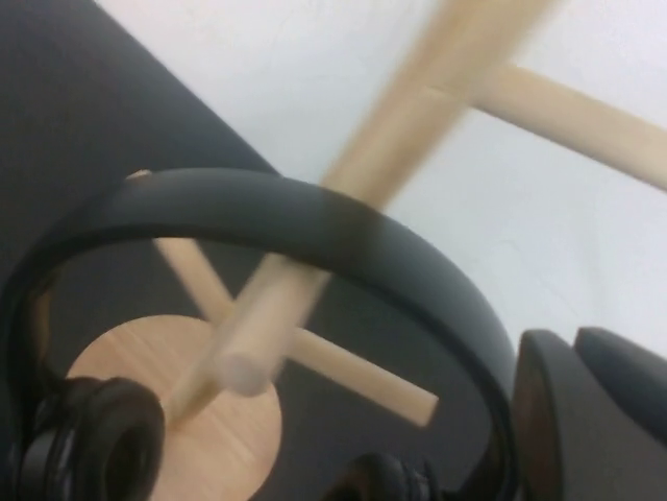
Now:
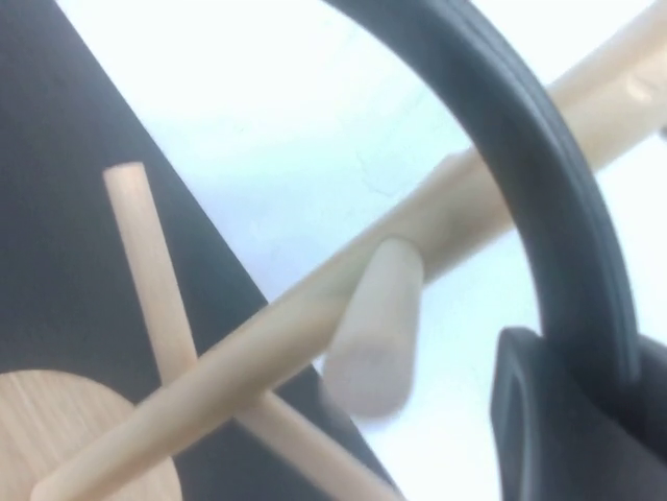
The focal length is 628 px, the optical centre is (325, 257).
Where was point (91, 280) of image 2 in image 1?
[168, 283]
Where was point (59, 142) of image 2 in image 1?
[124, 169]
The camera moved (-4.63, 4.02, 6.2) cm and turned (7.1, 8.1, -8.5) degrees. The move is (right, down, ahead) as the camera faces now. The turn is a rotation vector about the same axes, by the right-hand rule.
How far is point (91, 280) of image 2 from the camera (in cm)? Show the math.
Same point in image 1: (168, 283)
Lens distortion: small
Corrected for the turn = (168, 283) rotated by (-7.1, -8.1, 8.5) degrees = (59, 333)
Shift in y = 333 - 280 = 53 px
Pixels from centre = 333 - 257 = 76 px
Depth = (focal length · move down - pixels from centre · move ahead) / shift = (628 · 4.02 - 76 · 6.2) / 53 = (2524.56 - 471.2) / 53 = 2053.36 / 53 = 38.7 cm
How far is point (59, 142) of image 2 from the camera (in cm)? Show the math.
Same point in image 1: (124, 169)
Lens distortion: small
Corrected for the turn = (124, 169) rotated by (-7.1, -8.1, 8.5) degrees = (35, 208)
Shift in y = 208 - 142 = 66 px
Pixels from centre = 208 - 257 = -49 px
Depth = (focal length · move down - pixels from centre · move ahead) / shift = (628 · 4.02 - (-49) · 6.2) / 66 = (2524.56 - (-303.8)) / 66 = 2828.36 / 66 = 42.9 cm
